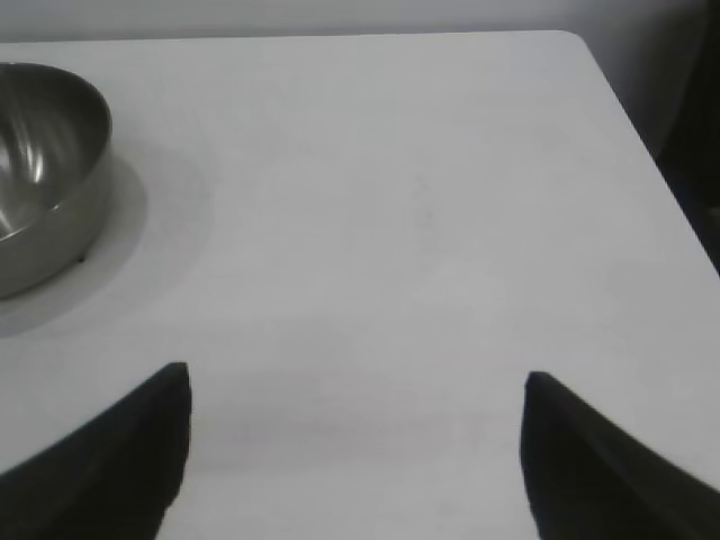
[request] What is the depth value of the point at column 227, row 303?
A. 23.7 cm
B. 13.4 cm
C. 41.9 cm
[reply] C
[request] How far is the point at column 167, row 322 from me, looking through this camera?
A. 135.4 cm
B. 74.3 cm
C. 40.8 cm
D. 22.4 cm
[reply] C
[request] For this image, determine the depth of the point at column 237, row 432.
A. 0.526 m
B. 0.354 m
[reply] B
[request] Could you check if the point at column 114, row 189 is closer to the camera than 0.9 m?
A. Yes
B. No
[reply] A
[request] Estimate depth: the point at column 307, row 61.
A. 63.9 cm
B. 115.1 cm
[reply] A
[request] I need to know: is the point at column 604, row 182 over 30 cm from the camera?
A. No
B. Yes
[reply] B
